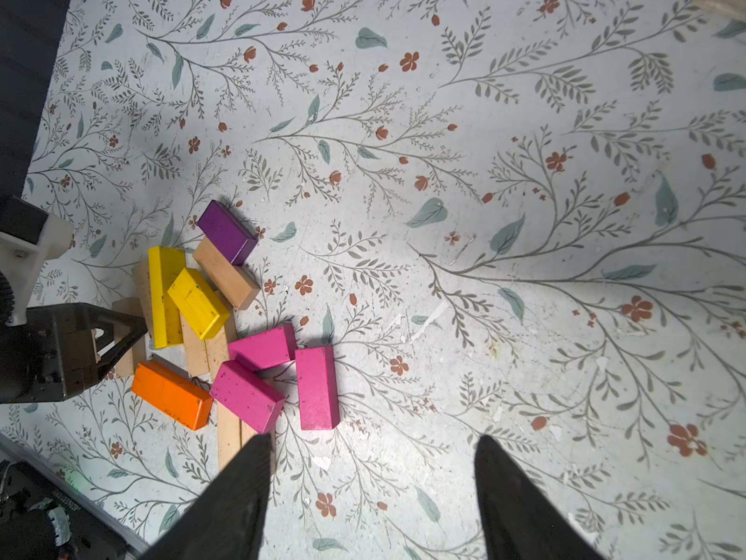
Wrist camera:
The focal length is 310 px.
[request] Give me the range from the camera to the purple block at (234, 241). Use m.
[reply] 0.291
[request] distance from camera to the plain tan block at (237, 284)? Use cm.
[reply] 28.7
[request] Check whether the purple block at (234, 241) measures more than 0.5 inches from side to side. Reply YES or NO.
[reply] YES
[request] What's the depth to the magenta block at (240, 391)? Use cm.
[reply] 25.7
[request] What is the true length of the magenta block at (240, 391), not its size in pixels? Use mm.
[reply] 62
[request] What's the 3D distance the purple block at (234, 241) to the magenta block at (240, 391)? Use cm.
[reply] 12.4
